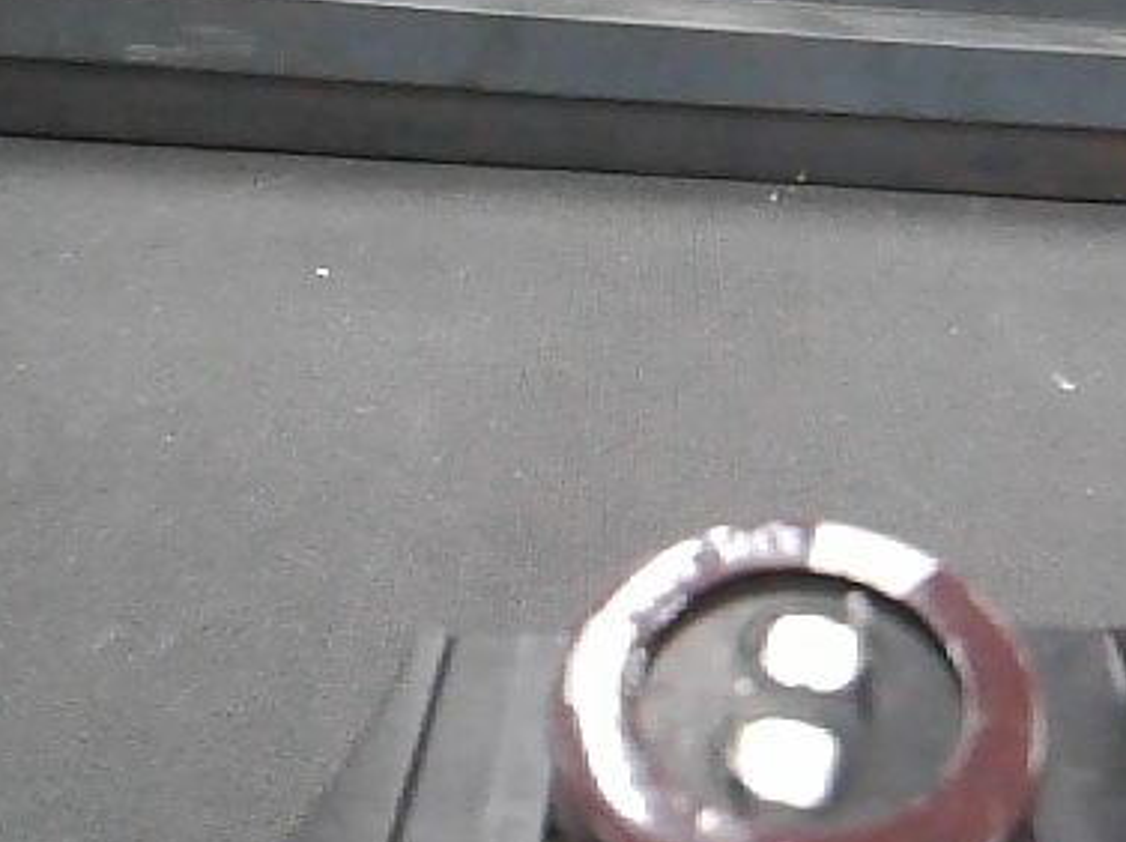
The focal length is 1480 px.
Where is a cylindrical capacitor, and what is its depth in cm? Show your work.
Pixel: (798, 721)
Opposite edges: (557, 812), (1028, 812)
Size in pixels = 1028 - 557 = 471 px
True size: about 2.7 cm
Depth = focal length * true size / size in pixels = 1480 * 2.7 / 471 = 8.5 cm
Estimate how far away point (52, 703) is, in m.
0.420
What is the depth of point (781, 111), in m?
0.716
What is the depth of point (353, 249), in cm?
66.4
